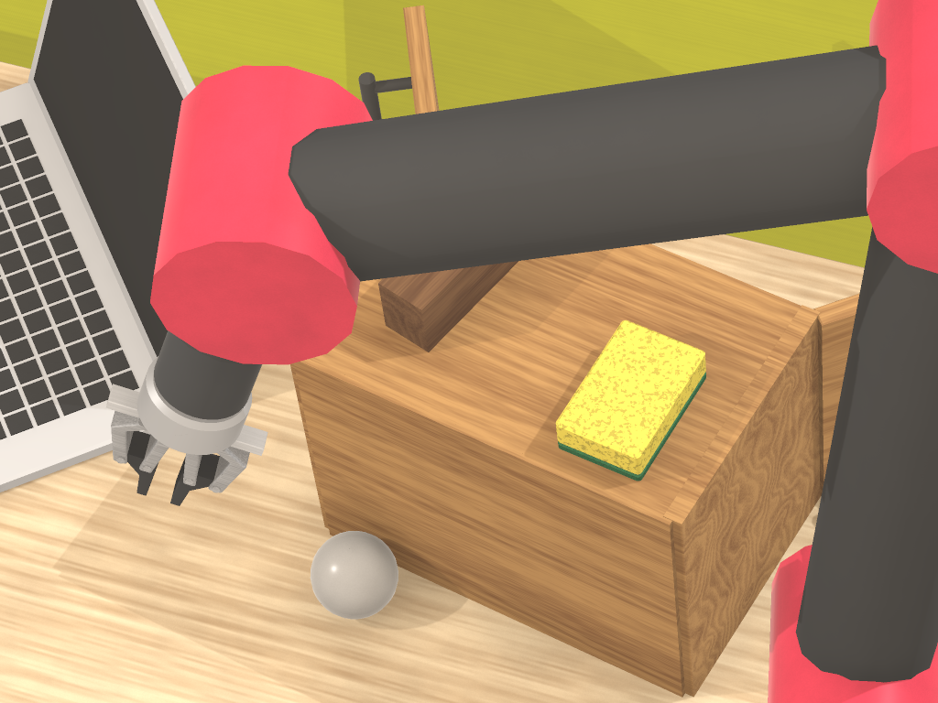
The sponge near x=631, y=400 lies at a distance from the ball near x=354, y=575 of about 0.25 m.
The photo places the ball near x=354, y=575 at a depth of 2.31 m.
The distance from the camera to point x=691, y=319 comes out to 2.22 m.
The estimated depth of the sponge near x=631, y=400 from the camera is 2.16 m.
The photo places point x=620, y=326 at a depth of 2.19 m.
